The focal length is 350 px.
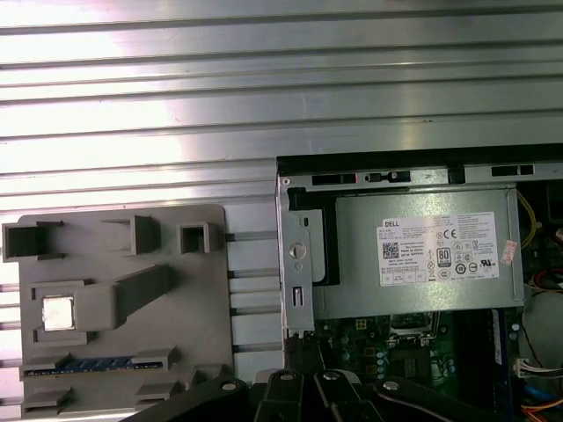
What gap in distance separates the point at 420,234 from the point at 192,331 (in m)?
0.260

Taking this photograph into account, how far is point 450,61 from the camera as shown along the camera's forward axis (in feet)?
1.280

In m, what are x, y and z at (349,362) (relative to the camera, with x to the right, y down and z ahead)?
(0.070, 0.151, 0.355)

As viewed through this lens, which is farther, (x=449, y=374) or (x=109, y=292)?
(x=449, y=374)

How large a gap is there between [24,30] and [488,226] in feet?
1.625

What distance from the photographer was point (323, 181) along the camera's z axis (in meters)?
0.211

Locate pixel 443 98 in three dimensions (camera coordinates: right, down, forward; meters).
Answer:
(0.182, -0.132, 0.388)

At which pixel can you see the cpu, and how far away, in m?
(58, 313), 0.351 m

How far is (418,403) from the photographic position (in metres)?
0.094

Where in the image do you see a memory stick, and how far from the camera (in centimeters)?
(89, 364), 34.8 centimeters

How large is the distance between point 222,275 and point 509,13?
43.9 cm

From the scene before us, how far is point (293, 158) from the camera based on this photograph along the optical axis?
20.8cm

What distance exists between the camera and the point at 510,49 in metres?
0.392

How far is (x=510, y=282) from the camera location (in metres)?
0.221

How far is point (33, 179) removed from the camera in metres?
0.376

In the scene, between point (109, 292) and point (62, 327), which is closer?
point (109, 292)

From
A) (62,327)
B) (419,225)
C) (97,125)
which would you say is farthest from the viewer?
(97,125)

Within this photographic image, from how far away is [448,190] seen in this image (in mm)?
220

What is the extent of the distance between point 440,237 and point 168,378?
1.003ft
